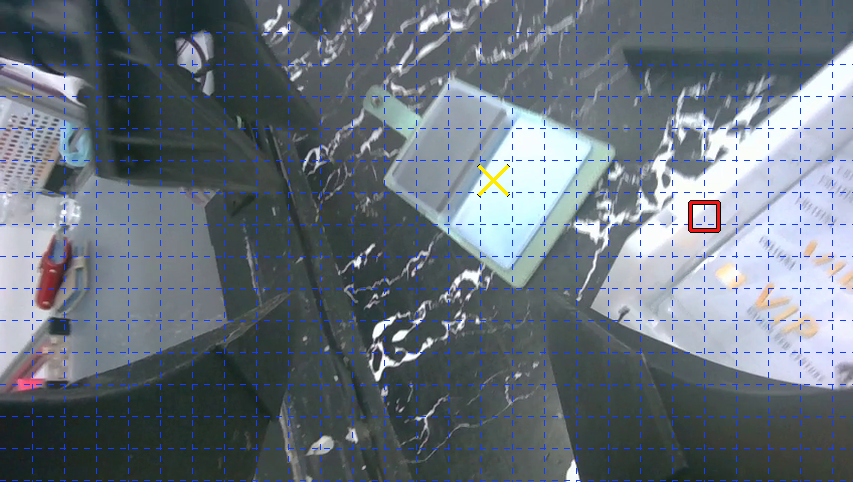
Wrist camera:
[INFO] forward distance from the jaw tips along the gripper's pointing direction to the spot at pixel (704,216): 3.6cm
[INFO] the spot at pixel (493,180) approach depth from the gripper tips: 14.8cm
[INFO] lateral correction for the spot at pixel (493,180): right
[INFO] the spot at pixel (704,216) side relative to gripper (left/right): right
